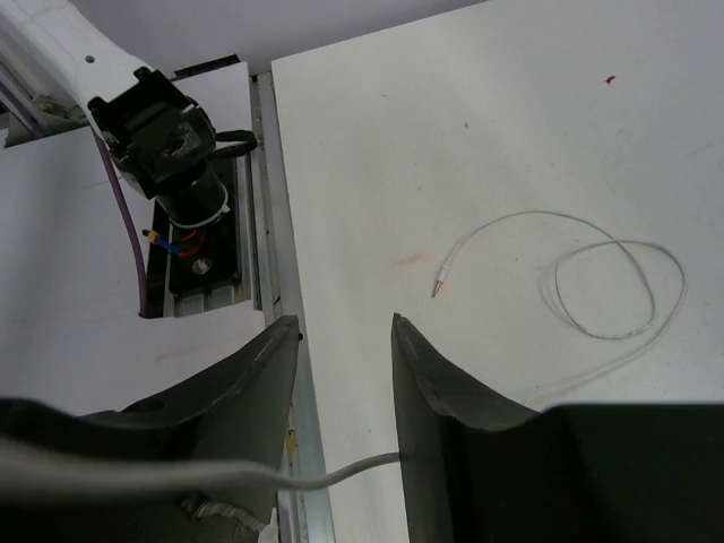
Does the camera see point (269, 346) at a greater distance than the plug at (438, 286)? nope
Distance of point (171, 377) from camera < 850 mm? yep
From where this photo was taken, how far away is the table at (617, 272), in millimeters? 358
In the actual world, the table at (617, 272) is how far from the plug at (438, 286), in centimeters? 14.4
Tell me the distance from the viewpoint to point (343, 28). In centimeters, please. 65.3
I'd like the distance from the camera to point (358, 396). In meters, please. 0.339
